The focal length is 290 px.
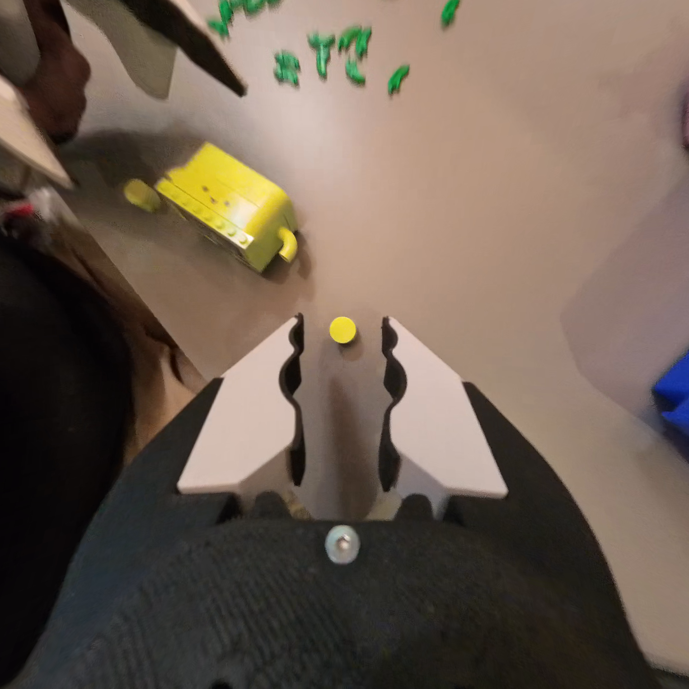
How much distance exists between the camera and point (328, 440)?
185mm

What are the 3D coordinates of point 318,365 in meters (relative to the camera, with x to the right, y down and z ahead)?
(-0.017, 0.014, 0.188)

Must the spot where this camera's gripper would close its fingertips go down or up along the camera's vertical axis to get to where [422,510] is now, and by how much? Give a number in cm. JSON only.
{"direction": "down", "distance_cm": 4.8}

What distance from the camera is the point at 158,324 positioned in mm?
319

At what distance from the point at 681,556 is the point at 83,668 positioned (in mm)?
255

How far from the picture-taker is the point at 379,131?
7.37 inches

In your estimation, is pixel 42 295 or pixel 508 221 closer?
pixel 508 221

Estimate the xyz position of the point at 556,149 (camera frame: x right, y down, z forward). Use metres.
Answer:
(0.126, -0.116, 0.172)

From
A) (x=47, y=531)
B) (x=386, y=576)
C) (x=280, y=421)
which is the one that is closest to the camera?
(x=386, y=576)

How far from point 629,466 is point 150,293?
319mm

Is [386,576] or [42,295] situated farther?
[42,295]

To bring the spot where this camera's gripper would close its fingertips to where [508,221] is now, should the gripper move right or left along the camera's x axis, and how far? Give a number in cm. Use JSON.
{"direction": "right", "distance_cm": 9.9}

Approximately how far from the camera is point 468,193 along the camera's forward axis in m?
0.179

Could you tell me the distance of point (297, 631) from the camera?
4.1cm

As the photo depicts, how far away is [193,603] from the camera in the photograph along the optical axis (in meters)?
0.043

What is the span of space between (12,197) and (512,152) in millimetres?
432

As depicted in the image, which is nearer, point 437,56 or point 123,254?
point 437,56

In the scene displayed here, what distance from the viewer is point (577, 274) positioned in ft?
0.553

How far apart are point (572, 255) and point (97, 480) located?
360mm

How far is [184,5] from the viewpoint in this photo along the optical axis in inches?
5.02

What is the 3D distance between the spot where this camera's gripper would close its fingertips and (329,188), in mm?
97

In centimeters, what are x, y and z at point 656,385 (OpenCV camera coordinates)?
(16.9, 2.2, 15.7)

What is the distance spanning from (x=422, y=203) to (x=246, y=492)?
0.184 metres

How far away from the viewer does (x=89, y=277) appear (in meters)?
0.292

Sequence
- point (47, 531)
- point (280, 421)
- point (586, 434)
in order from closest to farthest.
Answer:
point (280, 421)
point (586, 434)
point (47, 531)

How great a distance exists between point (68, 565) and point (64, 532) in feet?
0.116

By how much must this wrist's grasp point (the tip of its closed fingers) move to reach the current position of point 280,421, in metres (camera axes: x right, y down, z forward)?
(-0.017, 0.035, -0.075)
